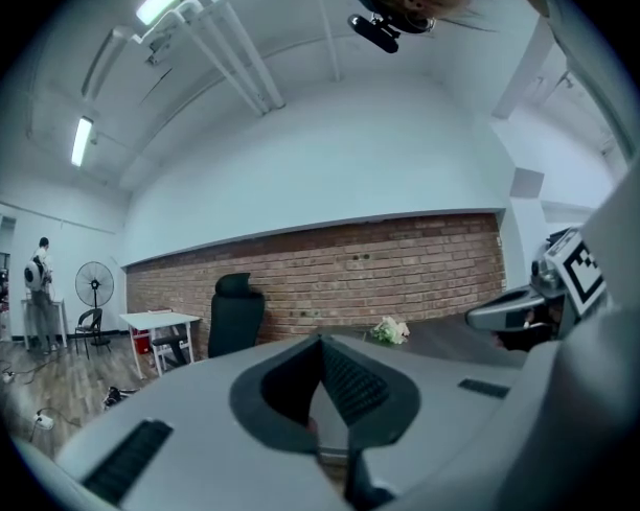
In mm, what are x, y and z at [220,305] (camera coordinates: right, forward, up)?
(-737, 1024, -368)

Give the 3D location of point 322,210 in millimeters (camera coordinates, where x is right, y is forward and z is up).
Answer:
(16, 959, 280)

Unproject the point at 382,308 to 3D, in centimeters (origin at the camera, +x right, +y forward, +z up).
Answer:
(39.0, 92.0, -33.5)

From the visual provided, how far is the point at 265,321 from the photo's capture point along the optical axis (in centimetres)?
108.6

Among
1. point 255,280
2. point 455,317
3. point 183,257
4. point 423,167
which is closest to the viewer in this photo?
point 455,317

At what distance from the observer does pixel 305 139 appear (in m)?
1.080

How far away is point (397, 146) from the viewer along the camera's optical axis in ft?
2.920

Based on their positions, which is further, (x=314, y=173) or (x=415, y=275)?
(x=314, y=173)

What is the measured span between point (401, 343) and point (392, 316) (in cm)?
32.2

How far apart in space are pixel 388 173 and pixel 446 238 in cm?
57.2

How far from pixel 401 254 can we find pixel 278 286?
2.834 feet

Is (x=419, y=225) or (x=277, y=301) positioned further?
(x=277, y=301)

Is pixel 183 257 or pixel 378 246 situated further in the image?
pixel 183 257

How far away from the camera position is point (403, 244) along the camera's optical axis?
0.948 metres

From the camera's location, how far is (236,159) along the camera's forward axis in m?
1.241

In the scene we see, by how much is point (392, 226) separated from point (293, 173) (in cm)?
78.1

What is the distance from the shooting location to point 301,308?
103.8cm

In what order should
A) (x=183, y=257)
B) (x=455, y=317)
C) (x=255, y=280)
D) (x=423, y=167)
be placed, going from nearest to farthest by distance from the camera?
(x=455, y=317) < (x=423, y=167) < (x=255, y=280) < (x=183, y=257)

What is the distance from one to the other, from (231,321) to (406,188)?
1.414 metres

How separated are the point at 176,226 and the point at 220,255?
2.427 ft

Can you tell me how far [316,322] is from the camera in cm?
100.1

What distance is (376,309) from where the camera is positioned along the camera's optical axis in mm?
926

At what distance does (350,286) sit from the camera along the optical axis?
0.987 metres
